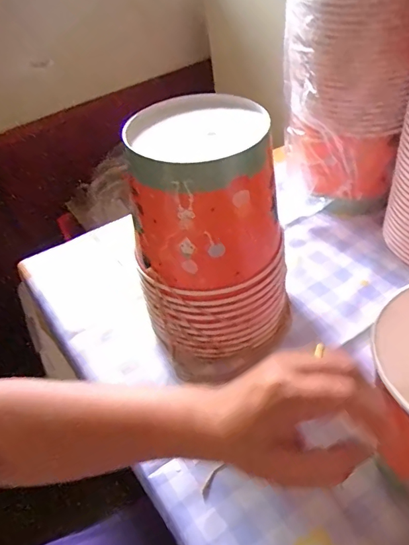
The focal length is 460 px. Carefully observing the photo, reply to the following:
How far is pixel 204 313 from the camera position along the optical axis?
0.47m

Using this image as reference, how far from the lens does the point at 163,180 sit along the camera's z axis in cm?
38.9

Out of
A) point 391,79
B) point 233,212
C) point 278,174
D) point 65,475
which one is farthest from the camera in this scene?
point 278,174

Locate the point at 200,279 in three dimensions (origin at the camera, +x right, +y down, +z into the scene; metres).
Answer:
(-0.004, 0.007, 0.445)

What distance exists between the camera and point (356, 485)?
1.235 feet

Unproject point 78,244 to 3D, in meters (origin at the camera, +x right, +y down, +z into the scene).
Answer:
(-0.190, -0.042, 0.699)

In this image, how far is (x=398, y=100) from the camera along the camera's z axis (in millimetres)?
563

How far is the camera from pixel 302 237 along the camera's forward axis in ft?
2.18

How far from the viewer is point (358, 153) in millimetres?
620

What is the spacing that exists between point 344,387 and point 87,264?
0.52 metres

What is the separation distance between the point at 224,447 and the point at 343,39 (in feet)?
1.48

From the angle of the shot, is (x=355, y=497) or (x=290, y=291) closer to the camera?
(x=355, y=497)

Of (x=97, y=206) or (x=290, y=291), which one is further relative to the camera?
(x=97, y=206)

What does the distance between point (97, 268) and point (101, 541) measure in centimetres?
37.4

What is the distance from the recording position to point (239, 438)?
0.29 meters

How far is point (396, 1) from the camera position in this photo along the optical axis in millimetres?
485

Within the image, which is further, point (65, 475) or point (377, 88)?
point (377, 88)

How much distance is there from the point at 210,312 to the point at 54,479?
208 millimetres

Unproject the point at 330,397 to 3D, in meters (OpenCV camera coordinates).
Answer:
(0.073, 0.073, 0.271)

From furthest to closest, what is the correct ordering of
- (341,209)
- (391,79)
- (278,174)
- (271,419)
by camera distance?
(278,174) → (341,209) → (391,79) → (271,419)

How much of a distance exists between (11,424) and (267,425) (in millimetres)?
186

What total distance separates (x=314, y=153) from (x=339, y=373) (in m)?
0.44

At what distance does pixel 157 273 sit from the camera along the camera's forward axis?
0.46 m
